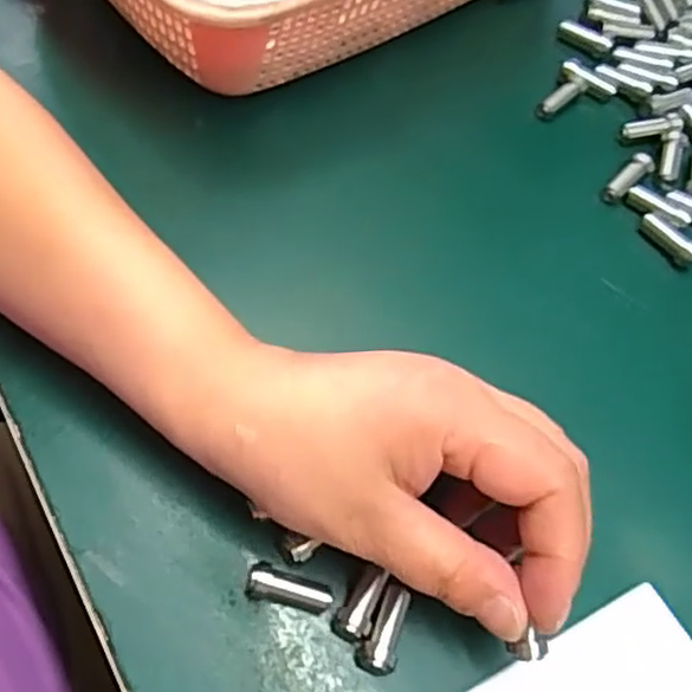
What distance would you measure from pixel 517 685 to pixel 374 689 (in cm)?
4.6

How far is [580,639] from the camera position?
274mm

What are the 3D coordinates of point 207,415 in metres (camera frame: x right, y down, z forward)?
(-0.043, 0.021, 0.237)

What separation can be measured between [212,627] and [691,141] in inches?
11.67

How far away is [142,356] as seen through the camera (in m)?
0.24

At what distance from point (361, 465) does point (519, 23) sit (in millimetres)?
282

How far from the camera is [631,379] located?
334mm

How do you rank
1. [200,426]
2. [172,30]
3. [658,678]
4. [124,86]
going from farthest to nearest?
[124,86]
[172,30]
[658,678]
[200,426]

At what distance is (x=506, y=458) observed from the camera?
225 mm

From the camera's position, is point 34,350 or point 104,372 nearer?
point 104,372

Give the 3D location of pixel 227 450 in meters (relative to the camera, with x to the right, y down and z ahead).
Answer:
(-0.037, 0.032, 0.238)

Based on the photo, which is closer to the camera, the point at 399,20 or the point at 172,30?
the point at 172,30

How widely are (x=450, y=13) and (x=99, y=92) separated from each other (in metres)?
0.18

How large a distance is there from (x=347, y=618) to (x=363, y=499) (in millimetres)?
48

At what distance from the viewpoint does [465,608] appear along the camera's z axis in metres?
0.23

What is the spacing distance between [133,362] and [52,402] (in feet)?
0.19

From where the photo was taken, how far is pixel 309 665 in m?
0.25

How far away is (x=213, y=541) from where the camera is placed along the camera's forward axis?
0.27 m

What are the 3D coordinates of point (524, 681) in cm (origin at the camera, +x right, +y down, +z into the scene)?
(5.5, 10.7, 26.7)

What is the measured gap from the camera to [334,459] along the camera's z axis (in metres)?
0.23

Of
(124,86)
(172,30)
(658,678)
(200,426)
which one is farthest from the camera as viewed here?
(124,86)

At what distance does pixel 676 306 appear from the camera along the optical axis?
347mm

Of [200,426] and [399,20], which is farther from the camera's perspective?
[399,20]
